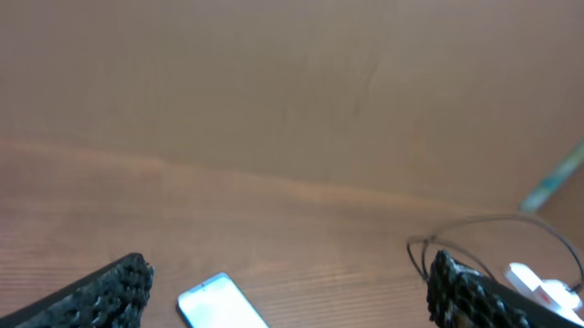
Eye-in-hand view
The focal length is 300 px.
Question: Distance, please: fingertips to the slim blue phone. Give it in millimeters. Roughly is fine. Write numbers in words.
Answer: Three hundred twenty-three millimetres.

